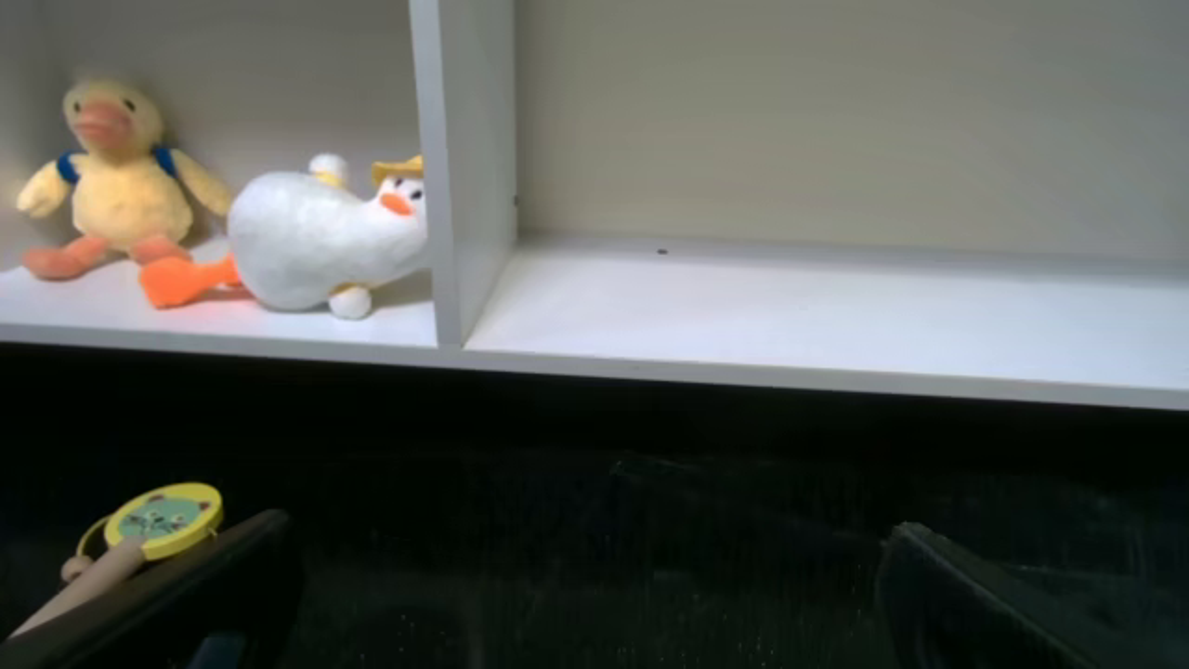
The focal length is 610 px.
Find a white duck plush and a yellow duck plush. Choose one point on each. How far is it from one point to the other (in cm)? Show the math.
White duck plush: pixel (324, 244), depth ≈ 31.1 cm
Yellow duck plush: pixel (125, 175), depth ≈ 37.8 cm
Difference across the image ≈ 16.4 cm
Depth difference = 37.8 − 31.1 = 6.7 cm
Straight-line distance = √(difference across the image² + depth difference²) = √(16.4² + 6.7²) = 17.7 cm
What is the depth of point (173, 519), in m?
0.299
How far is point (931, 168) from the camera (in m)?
0.419
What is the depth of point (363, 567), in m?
0.298
